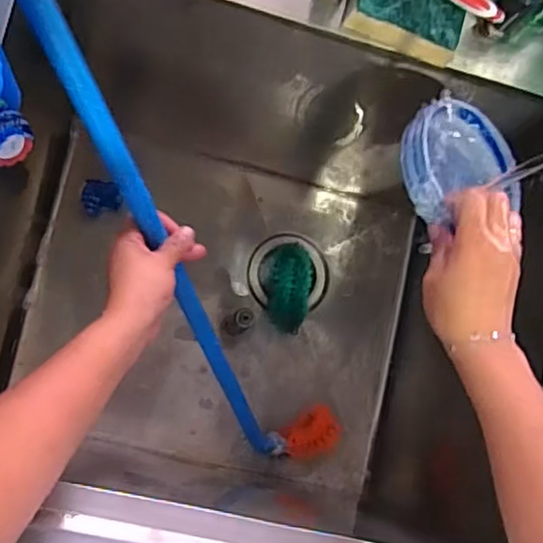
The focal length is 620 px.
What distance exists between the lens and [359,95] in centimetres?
90.0

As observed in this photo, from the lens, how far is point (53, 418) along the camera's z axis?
40.9cm

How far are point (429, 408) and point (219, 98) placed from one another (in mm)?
523

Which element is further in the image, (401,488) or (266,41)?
(266,41)

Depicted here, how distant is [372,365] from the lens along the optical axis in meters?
0.91

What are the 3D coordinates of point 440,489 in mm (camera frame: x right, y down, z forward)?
(205, 270, 758)

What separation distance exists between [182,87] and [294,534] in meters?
0.65

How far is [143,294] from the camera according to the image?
0.49 m

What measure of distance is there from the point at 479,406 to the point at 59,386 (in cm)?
30.3

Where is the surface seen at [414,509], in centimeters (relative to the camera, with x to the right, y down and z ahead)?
(17.9, 30.5, 77.7)

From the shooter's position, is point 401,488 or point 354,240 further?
point 354,240

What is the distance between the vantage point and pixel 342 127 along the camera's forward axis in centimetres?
92.6

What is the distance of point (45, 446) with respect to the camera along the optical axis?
0.40 meters

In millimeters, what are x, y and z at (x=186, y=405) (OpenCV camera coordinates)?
(-120, 189, 844)

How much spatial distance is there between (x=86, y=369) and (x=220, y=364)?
0.26 m

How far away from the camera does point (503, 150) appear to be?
0.58 meters

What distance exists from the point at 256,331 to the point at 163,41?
1.369 feet

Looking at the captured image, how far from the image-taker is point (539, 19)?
0.62 metres

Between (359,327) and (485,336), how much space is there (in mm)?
451

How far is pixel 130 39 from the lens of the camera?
33.98 inches
